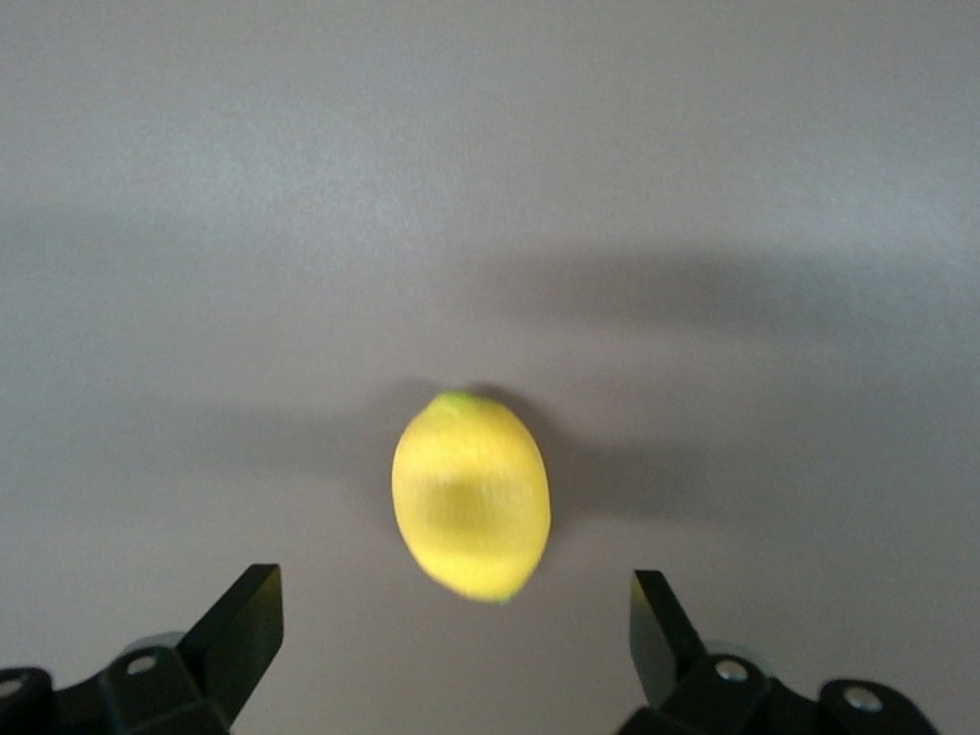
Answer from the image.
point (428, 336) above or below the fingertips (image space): above
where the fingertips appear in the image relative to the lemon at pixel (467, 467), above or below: below
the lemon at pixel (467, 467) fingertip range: 66 millimeters
